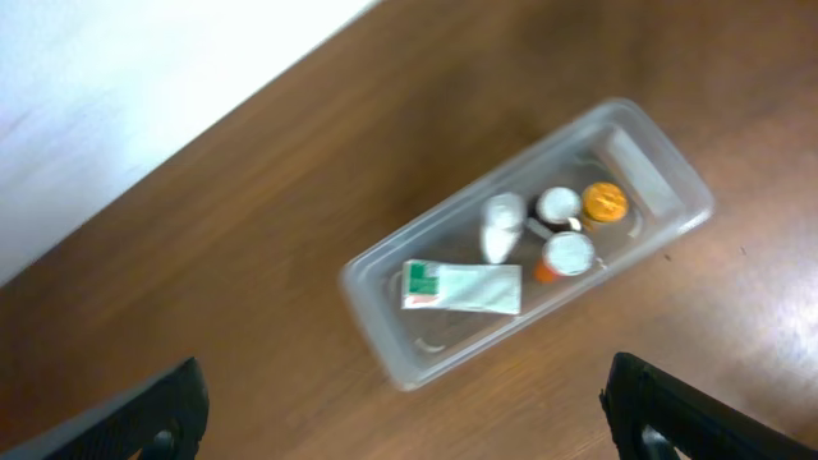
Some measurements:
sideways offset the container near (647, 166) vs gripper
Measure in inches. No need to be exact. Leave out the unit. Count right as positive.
+9
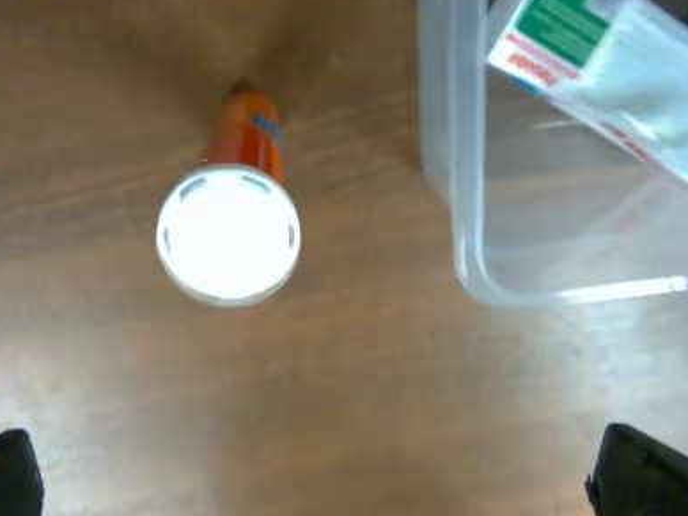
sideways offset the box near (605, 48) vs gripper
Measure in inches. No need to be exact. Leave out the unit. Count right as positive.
+4
